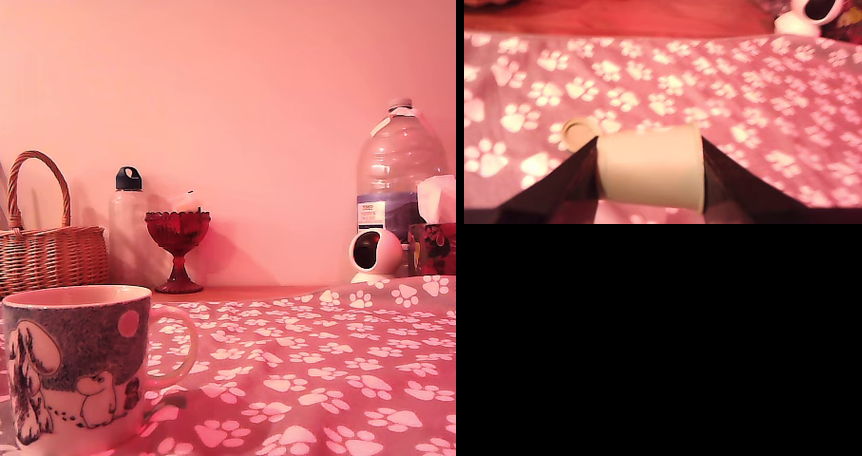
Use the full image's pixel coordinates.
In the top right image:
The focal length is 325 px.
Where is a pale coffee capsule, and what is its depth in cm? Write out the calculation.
Position in the image: (651, 168)
Opposite edges: (649, 131), (651, 206)
Size in the image = √((651 − 649)² + (206 − 131)²) = 75 px
Real size ≈ 2.6 cm
Distance from the camera = focal length × real size / size in the image = 325 × 2.6 / 75 = 11.3 cm
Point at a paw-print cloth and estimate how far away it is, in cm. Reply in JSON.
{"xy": [507, 78], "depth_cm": 30.9}
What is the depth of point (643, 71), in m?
0.389
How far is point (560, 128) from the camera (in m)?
0.286
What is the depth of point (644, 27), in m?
0.479
